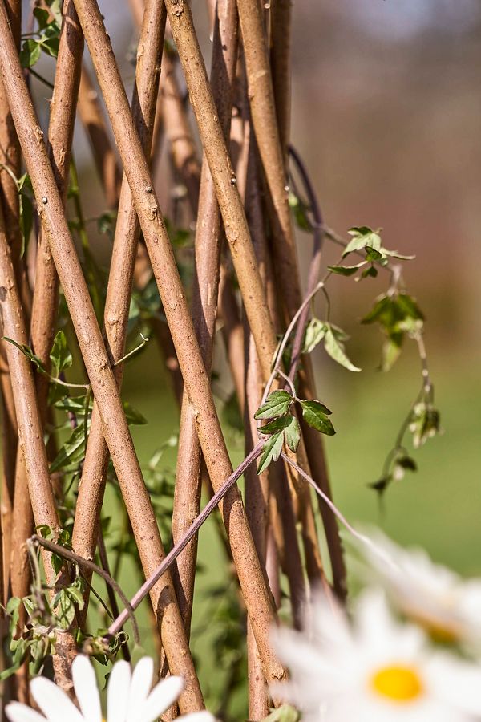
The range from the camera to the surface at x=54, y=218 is 420 mm.
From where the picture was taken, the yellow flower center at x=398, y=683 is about 303 mm away.
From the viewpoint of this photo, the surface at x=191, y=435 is 429 mm away.
